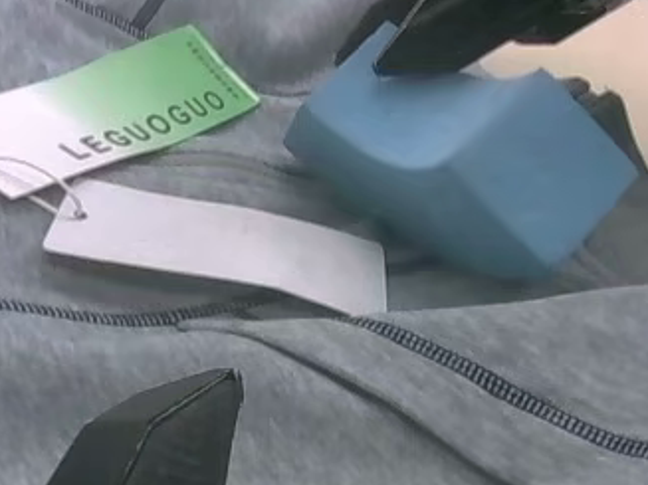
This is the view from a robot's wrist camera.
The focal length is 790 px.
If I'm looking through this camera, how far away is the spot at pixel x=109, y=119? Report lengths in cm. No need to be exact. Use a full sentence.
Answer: From where the picture was taken, the spot at pixel x=109, y=119 is about 26 cm away.
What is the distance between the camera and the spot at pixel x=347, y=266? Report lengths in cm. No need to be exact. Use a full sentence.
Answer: From the lens, the spot at pixel x=347, y=266 is about 23 cm away.
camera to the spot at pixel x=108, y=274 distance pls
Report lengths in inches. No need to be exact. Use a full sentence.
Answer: Seen from the camera, the spot at pixel x=108, y=274 lies at a depth of 8 in.
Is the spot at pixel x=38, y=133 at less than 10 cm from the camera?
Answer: No
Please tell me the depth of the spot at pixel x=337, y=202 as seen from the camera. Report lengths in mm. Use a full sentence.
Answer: The range from the camera to the spot at pixel x=337, y=202 is 257 mm.
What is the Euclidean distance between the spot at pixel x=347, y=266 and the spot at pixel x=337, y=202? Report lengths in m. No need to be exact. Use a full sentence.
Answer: In the real scene, the spot at pixel x=347, y=266 and the spot at pixel x=337, y=202 are separated by 0.04 m, point to point.
